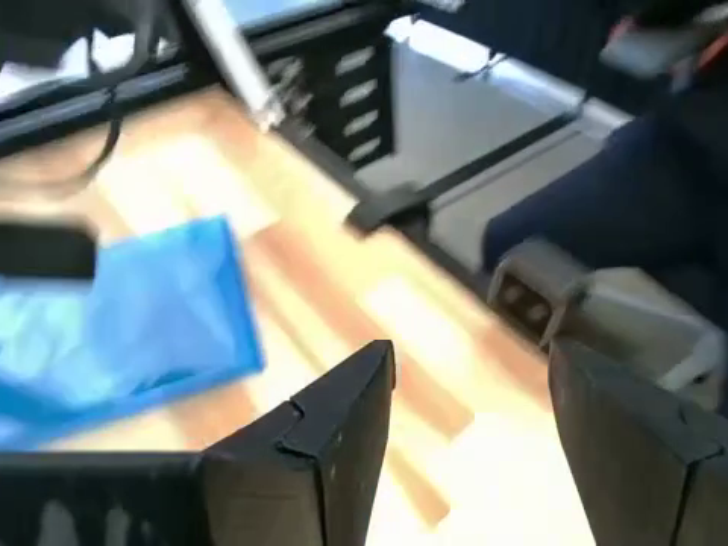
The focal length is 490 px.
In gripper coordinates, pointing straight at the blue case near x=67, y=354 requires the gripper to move down.
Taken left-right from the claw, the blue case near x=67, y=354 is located 24.2 centimetres to the left.
